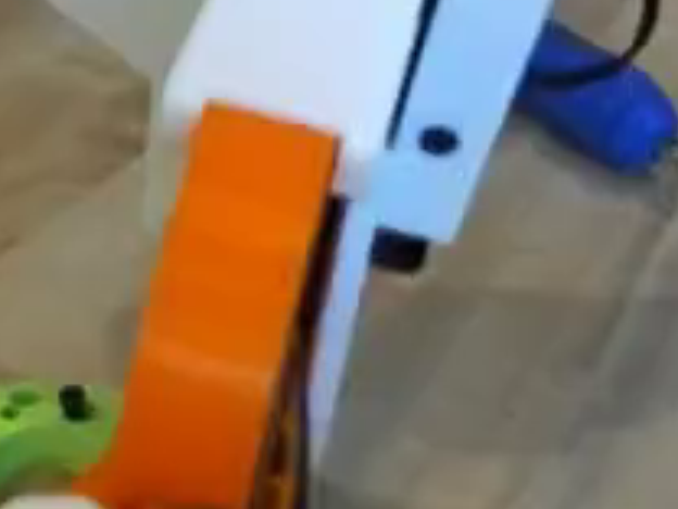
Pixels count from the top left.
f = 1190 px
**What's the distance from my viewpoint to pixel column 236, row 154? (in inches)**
6.3 in

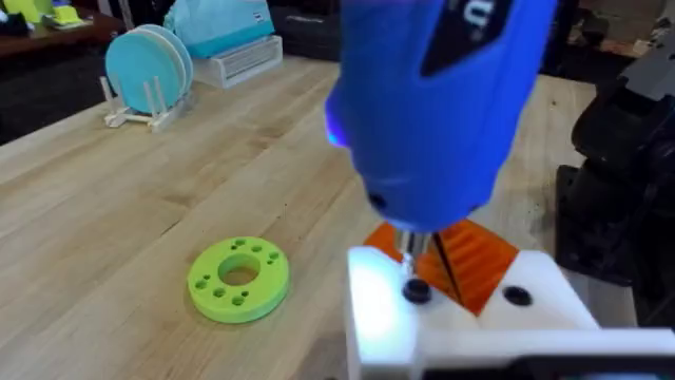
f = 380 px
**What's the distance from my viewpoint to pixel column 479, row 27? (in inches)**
2.7 in

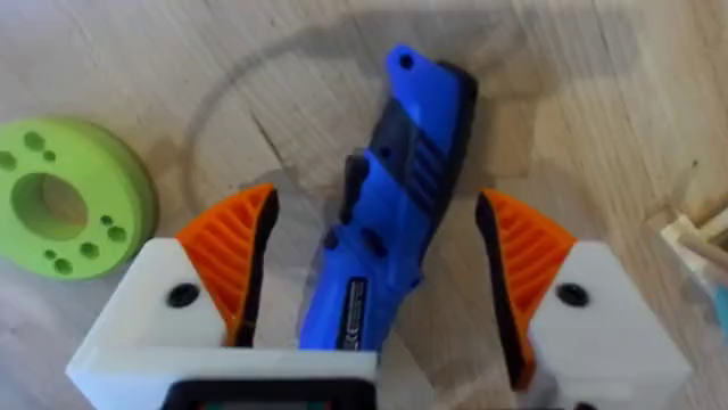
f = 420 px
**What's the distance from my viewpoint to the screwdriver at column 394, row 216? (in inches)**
7.7 in

